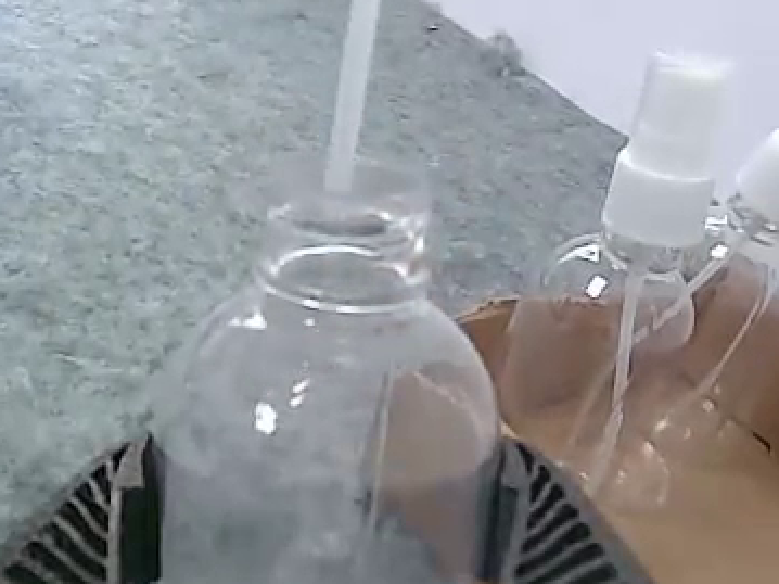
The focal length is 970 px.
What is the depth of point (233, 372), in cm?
12.2
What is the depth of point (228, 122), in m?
0.446
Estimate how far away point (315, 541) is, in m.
0.122
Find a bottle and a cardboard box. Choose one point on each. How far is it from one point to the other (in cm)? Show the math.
Bottle: pixel (328, 426), depth ≈ 12.0 cm
Cardboard box: pixel (767, 548), depth ≈ 31.5 cm
Offset across the image ≈ 15.2 cm
Depth offset = 31.5 − 12.0 = 19.5 cm
Straight-line distance = √(offset across the image² + depth offset²) = √(15.2² + 19.5²) = 24.7 cm
